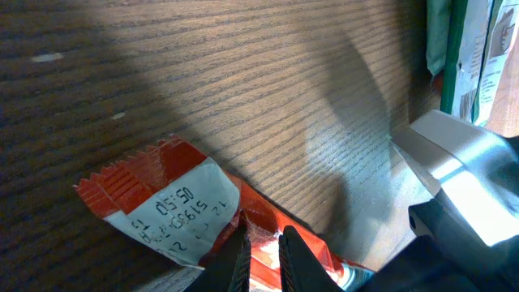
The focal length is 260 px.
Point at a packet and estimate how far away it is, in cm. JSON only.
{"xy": [165, 195], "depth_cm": 7.3}
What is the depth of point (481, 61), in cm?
19.7
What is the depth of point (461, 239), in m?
0.121
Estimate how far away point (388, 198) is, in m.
0.196
